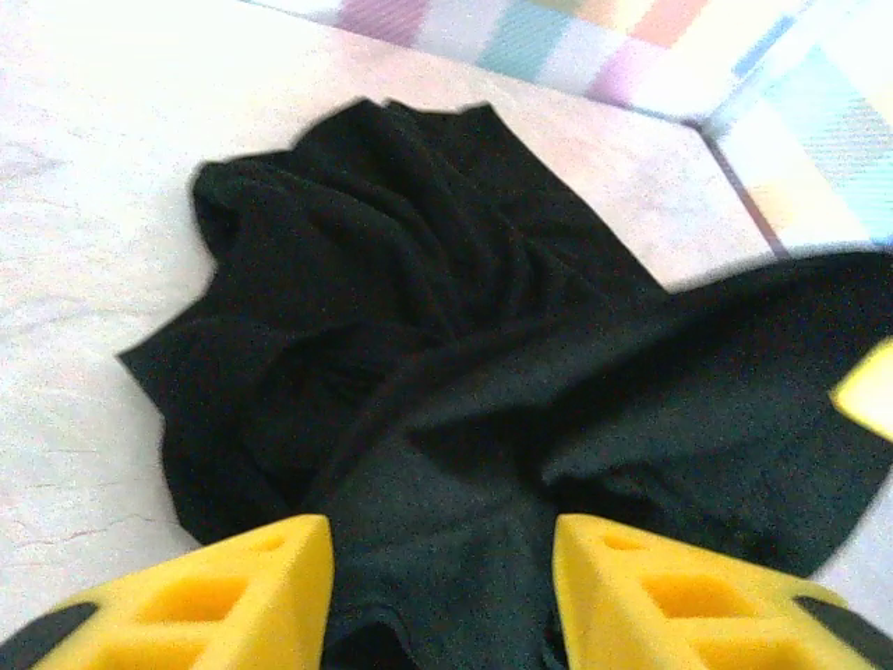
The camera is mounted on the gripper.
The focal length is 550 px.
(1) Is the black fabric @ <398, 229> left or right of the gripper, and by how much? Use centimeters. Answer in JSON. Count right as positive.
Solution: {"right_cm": -2.8}
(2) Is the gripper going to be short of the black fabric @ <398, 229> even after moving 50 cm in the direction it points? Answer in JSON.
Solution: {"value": false}
